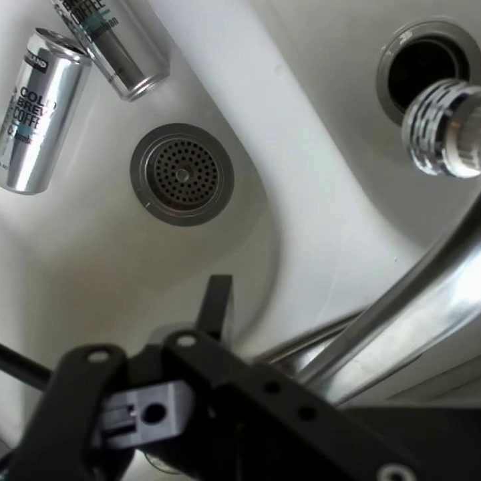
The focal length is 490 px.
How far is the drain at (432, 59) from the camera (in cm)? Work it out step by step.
Physical span ≈ 11.2 cm
Endpoints: (376, 87), (474, 40)
Span in the image = sqrt((474 - 376)^2 + (87 - 40)^2) = 109 px
Depth = focal length * physical span / span in the image = 490 * 11.2 / 109 = 50.3 cm
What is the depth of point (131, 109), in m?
0.519
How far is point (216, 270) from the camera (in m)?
0.562
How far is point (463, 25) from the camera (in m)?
0.521
